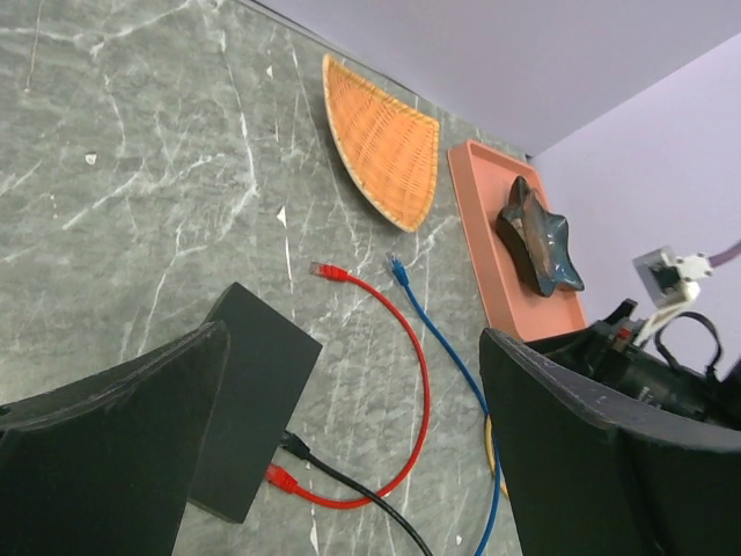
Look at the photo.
need to line the fingers up with the red plug @ <276, 475>, which way, left or right?
A. right
B. left
B
Forward gap along the approach axis between gripper tips and the red plug @ <276, 475>?
A. 0.115 m
B. 0.043 m
C. 0.070 m
D. 0.026 m
D
